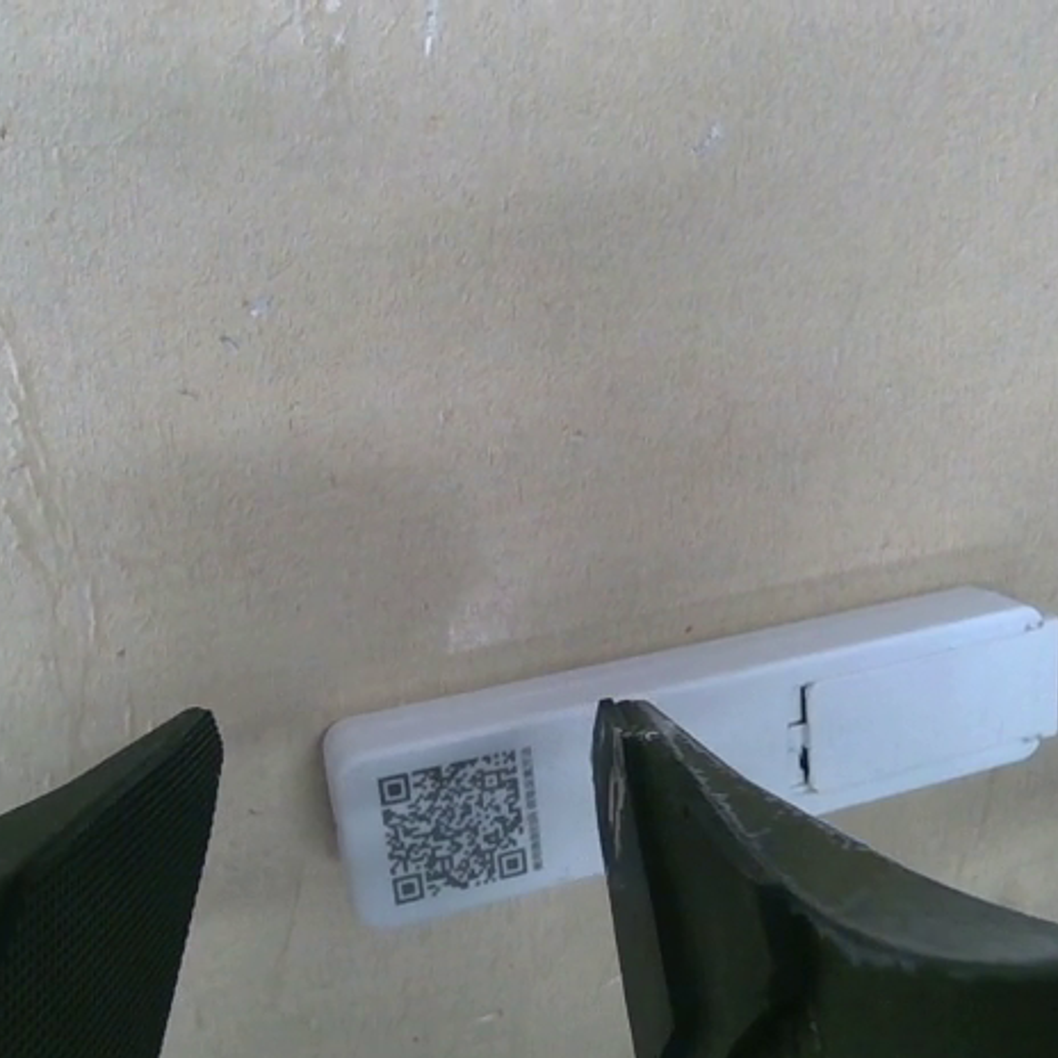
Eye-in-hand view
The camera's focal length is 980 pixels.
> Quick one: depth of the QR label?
17.4 cm
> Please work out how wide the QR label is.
2.8 cm
